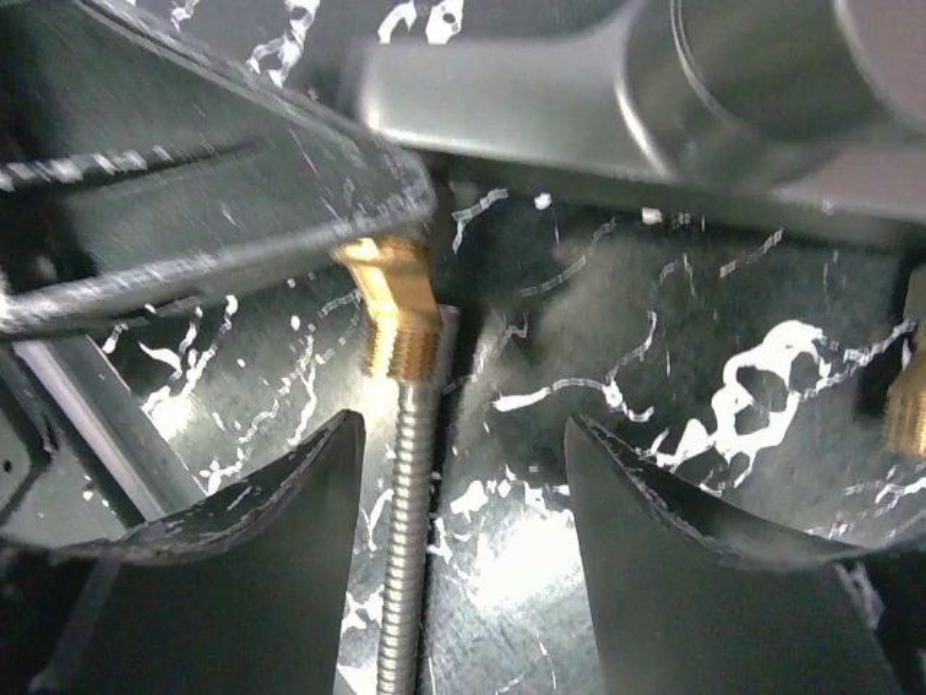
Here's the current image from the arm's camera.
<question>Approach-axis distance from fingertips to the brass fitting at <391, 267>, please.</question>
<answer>1.5 centimetres forward.</answer>
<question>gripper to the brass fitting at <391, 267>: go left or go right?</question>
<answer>Left, judging by the image.</answer>
